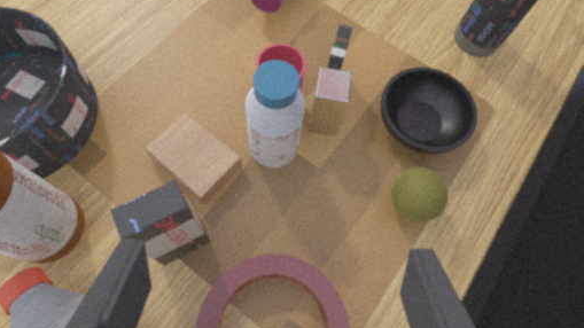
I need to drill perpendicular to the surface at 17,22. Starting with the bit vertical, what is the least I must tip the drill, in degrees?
90 degrees
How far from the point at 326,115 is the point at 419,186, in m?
0.09 m
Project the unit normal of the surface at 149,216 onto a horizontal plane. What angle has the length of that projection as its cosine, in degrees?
89 degrees
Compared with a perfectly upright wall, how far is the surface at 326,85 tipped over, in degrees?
90 degrees
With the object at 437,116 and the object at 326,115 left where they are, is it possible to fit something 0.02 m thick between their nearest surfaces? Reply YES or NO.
YES
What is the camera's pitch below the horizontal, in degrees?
68 degrees
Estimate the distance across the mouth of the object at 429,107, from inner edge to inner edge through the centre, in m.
0.07 m
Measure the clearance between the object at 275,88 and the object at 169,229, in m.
0.07 m
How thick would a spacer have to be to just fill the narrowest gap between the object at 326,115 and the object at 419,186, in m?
0.06 m
